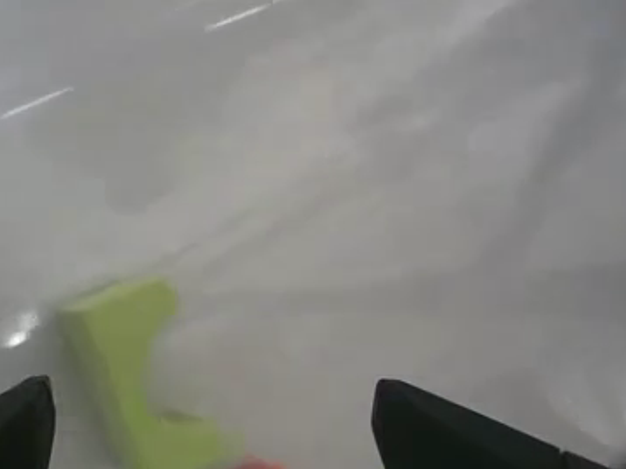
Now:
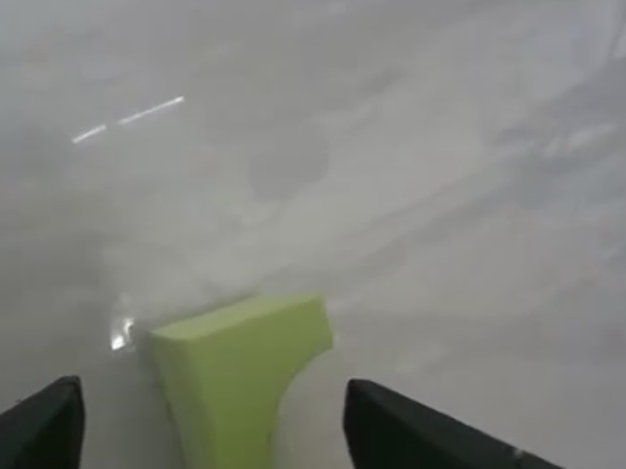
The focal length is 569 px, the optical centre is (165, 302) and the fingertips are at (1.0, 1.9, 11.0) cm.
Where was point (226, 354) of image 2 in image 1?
[112, 320]
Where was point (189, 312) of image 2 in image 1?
[81, 294]
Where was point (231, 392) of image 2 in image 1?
[120, 347]
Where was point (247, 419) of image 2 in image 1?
[133, 365]
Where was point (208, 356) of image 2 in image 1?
[100, 322]
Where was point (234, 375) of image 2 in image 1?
[116, 331]
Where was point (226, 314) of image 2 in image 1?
[108, 293]
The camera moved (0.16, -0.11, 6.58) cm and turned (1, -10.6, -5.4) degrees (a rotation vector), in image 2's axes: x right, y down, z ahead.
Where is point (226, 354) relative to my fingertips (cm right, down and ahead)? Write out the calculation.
Match in image 1: (112, 320)
Lens distortion: small
With the camera's turn undone = (112, 320) rotated by (-1, 10.6, 5.4) degrees = (215, 330)
Shift in y = 330 - 354 = -24 px
Pixels from centre = 330 - 302 = 28 px
Depth = (focal length * move down - pixels from centre * move ahead) / shift = (569 * (-0.11) - 28 * 6.58) / (-24) = (-62.59 - 184.24) / (-24) = -246.83 / (-24) = 10.3 cm
Right of the camera = (x - centre x) * depth / focal length = (226 - 165) * 10.3 / 569 = 1.1 cm
Down from the camera = (y - centre y) * depth / focal length = (354 - 302) * 10.3 / 569 = 0.9 cm
Offset = (right, down, depth) - fingertips = (1.1, 0.9, 10.3) - (1.0, 1.9, 11.0) = (0.1, -1.0, -0.7) cm
Between the fingers? maybe
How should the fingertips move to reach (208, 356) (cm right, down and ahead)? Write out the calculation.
Match in image 1: (100, 322)
Lens distortion: small
With the camera's turn undone = (100, 322) rotated by (-1, 10.6, 5.4) degrees = (203, 331)
Shift in y = 331 - 356 = -25 px
Pixels from centre = 331 - 302 = 29 px
Depth = (focal length * move down - pixels from centre * move ahead) / shift = (569 * (-0.11) - 29 * 6.58) / (-25) = (-62.59 - 190.82) / (-25) = -253.41 / (-25) = 10.1 cm
Right of the camera = (x - centre x) * depth / focal length = (208 - 165) * 10.1 / 569 = 0.8 cm
Down from the camera = (y - centre y) * depth / focal length = (356 - 302) * 10.1 / 569 = 1.0 cm
Offset = (right, down, depth) - fingertips = (0.8, 1.0, 10.1) - (1.0, 1.9, 11.0) = (-0.2, -0.9, -0.9) cm
Between the fingers? maybe
